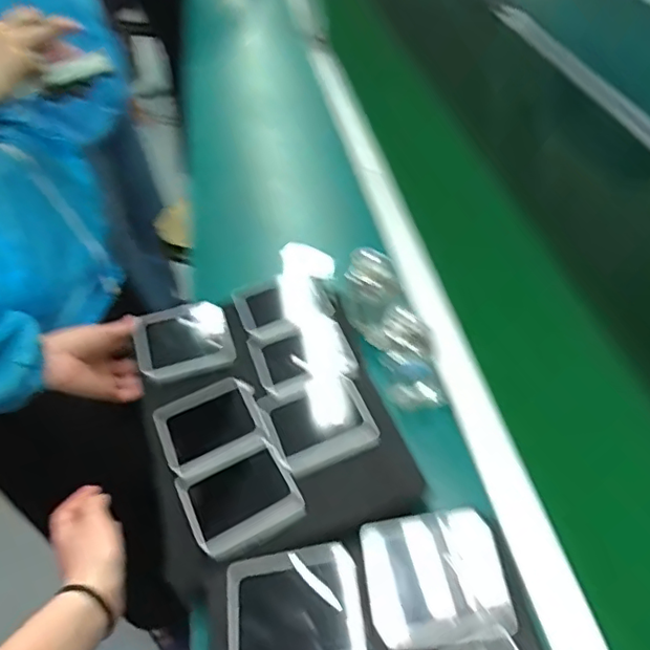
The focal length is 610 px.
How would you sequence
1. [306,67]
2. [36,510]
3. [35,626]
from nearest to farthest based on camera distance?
[35,626]
[36,510]
[306,67]

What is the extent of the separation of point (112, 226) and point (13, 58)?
0.383m

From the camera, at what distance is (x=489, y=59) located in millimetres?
1745

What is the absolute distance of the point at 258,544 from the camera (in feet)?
1.854

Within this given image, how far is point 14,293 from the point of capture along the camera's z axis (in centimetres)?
72.9

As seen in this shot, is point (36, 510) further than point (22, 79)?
Yes

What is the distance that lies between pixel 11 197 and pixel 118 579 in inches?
20.53

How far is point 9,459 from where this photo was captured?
1.001m

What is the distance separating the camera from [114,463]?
1055mm

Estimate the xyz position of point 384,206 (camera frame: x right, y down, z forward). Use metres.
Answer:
(0.097, -0.195, 1.005)

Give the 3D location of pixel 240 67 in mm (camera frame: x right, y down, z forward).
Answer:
(-220, -672, 1602)

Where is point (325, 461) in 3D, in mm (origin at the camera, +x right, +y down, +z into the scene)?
(1, 137, 615)

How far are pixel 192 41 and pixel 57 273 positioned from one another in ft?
2.855

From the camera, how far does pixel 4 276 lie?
71.6 centimetres

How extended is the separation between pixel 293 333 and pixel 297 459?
17.4cm

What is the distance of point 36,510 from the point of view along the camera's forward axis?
107.0 cm

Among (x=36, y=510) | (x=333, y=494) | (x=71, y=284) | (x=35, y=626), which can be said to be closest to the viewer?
(x=35, y=626)

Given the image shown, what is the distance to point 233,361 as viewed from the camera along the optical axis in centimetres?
73.5

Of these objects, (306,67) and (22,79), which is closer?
(22,79)

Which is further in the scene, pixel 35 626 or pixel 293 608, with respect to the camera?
pixel 293 608

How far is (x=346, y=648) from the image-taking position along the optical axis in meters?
0.455

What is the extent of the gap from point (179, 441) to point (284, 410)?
4.92 inches

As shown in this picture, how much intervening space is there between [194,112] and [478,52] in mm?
834
